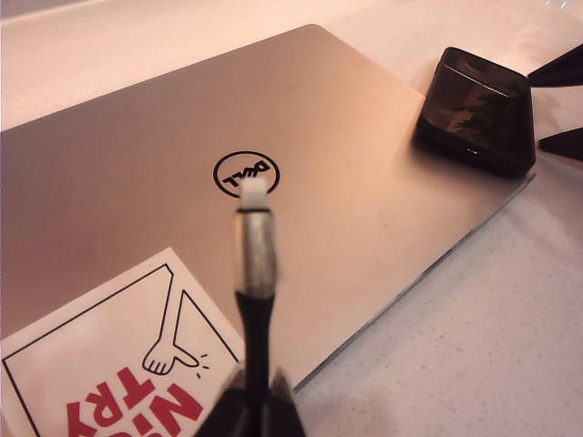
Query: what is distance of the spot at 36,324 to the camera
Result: Looks like 18.4 centimeters.
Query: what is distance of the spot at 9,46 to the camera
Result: Looks like 33.6 centimeters.
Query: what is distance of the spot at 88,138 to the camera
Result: Looks like 25.5 centimeters.
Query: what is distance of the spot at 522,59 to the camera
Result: Looks like 41.6 centimeters.
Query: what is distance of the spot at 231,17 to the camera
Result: Looks like 40.1 centimeters.
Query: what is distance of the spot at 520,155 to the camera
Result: Looks like 27.4 centimeters.
